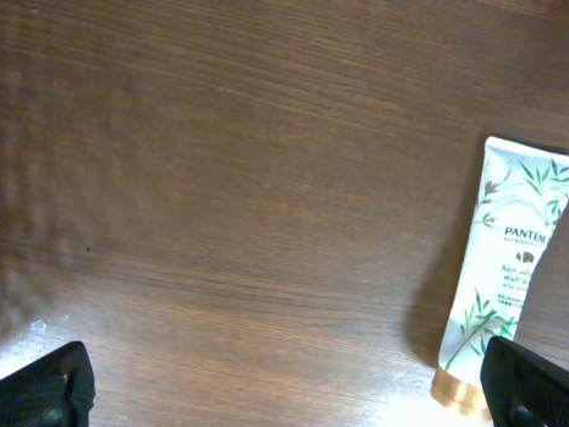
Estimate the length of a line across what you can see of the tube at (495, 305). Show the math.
Physical size ≈ 21.2 cm
Edge pixels: (467, 415), (536, 149)
Size in pixels = sqrt((536 - 467)^2 + (415 - 149)^2) = 275 px
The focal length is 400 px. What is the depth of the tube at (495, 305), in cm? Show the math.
Depth = focal length * physical size / size in pixels = 400 * 21.2 / 275 = 30.8 cm
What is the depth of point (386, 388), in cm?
35.6
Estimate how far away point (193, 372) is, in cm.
35.2
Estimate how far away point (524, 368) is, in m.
0.08
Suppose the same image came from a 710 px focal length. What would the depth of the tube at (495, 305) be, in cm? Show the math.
Depth = focal length * physical size / size in pixels = 710 * 21.2 / 275 = 54.7 cm
